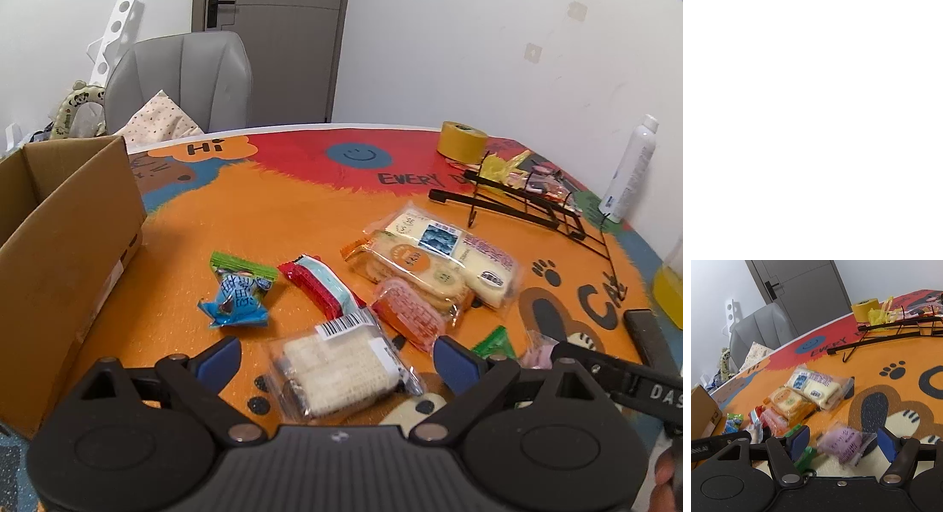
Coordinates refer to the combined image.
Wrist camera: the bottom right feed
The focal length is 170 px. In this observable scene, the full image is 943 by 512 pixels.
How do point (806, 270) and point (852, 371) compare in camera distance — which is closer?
point (852, 371)

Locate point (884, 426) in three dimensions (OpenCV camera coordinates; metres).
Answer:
(0.076, 0.046, 0.182)

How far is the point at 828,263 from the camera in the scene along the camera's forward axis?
1.61 meters

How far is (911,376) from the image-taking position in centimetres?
21.9

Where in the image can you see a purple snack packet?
(845, 440)

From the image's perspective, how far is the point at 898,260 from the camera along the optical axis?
2.138ft

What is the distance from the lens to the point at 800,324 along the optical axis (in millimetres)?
1969

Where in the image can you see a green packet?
[804, 457]

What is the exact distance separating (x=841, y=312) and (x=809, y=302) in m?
0.41

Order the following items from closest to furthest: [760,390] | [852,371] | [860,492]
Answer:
[860,492] → [852,371] → [760,390]

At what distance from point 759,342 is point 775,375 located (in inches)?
31.61

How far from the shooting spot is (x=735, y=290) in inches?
63.03

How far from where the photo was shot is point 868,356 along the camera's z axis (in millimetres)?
308

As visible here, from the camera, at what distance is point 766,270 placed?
1556 millimetres

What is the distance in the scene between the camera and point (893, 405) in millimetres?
197

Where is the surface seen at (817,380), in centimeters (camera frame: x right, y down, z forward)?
(0.1, -0.8, 25.6)

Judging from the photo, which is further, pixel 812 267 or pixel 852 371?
pixel 812 267

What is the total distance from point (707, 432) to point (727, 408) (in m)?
0.10

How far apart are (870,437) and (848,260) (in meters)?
1.63
